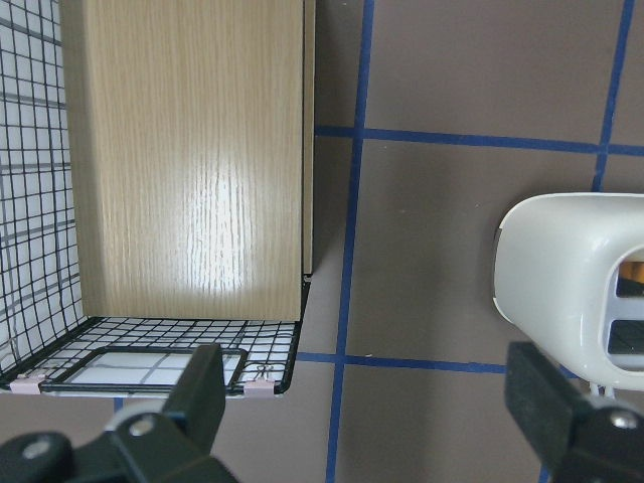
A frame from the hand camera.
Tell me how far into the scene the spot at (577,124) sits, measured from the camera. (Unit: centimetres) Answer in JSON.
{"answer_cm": 46.0}
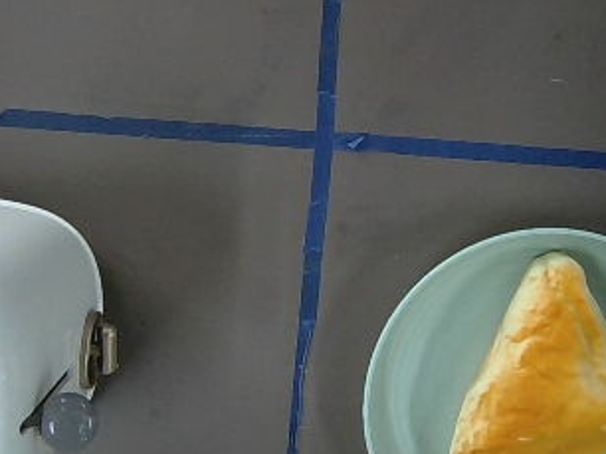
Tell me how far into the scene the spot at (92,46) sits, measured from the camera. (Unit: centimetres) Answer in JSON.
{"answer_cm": 49.4}
